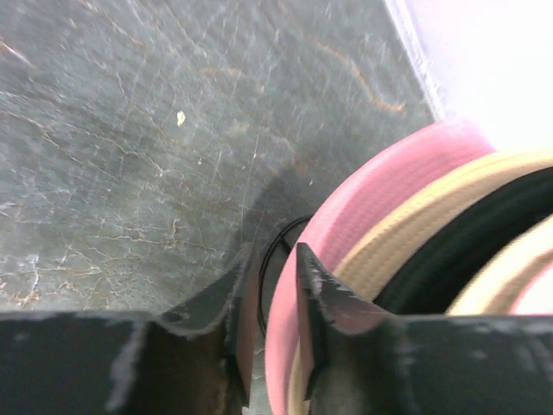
<question>Need depth of point (129, 239) from the camera.</question>
<answer>About 224 mm</answer>
<question>Point (1, 111) — depth?</question>
<answer>About 180 mm</answer>
<question>Is point (256, 68) further back in the scene than point (308, 188)?</question>
<answer>No</answer>
<question>What depth would a depth sensor at the camera report for point (48, 26)?</question>
<answer>About 193 mm</answer>
